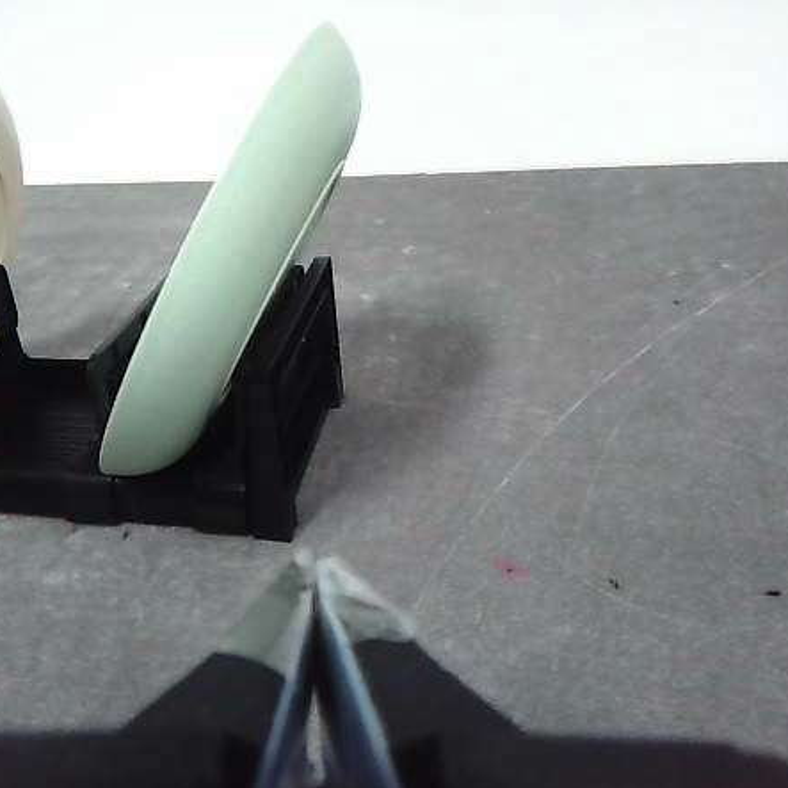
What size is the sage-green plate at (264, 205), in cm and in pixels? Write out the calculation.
True span ≈ 17.4 cm
Opposite edges: (119, 474), (348, 48)
Span in pixels = √((348 - 119)² + (474 - 48)²) = 484 px
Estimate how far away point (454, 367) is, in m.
0.44
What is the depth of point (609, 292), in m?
0.50
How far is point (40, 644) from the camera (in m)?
0.29
